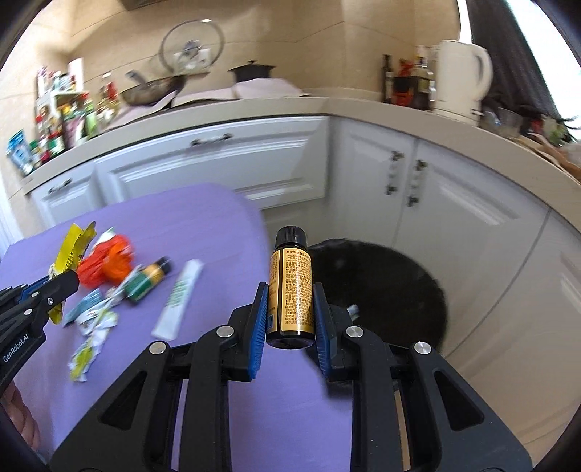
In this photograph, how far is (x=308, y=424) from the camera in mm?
112

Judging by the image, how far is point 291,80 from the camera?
106.7cm

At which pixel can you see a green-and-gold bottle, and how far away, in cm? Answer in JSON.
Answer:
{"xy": [149, 279], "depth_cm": 20.6}

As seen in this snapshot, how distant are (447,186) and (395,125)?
0.609ft

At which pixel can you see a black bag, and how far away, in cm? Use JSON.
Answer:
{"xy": [385, 290], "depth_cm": 38.2}

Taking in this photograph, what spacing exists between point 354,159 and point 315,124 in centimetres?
17.2

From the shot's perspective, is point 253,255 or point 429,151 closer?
point 253,255

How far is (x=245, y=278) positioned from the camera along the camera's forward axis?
9.10 inches

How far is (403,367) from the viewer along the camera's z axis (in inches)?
2.41

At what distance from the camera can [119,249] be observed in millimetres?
197

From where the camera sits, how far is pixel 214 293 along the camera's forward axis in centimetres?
21.4

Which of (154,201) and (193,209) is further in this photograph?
(154,201)

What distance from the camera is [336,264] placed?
0.407 m

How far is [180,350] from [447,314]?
0.327m

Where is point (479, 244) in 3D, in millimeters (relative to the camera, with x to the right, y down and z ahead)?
(377, 21, 332)

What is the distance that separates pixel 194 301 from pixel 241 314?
0.463ft

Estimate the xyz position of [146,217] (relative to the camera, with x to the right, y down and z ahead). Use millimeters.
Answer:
(-266, -31, 350)

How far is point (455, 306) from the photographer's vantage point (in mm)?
405

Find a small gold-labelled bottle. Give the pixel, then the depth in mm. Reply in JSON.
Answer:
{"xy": [292, 290], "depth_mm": 106}

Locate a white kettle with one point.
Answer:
(459, 76)
